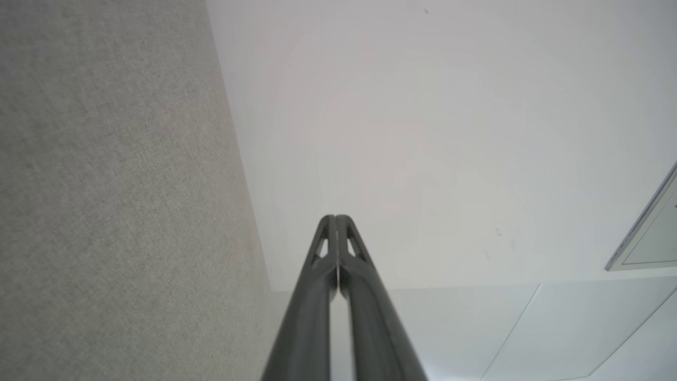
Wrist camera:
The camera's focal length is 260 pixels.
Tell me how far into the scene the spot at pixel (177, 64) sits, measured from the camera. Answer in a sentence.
The spot at pixel (177, 64) is at a depth of 245 millimeters.
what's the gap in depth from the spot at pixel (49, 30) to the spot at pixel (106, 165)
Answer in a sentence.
How much farther the spot at pixel (106, 165) is than the spot at pixel (49, 30) from the camera: 34 millimeters.
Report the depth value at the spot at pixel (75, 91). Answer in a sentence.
The z-distance from the camera to the spot at pixel (75, 91) is 145 millimeters.
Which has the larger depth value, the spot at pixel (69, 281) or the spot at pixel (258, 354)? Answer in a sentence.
Between the spot at pixel (69, 281) and the spot at pixel (258, 354), the more distant from the lens is the spot at pixel (258, 354).
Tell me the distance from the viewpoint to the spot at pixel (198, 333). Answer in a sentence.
The spot at pixel (198, 333) has a depth from the camera of 255 millimeters.
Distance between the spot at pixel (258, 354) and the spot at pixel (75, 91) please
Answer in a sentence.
The Euclidean distance from the spot at pixel (258, 354) to the spot at pixel (75, 91) measures 458 millimeters.
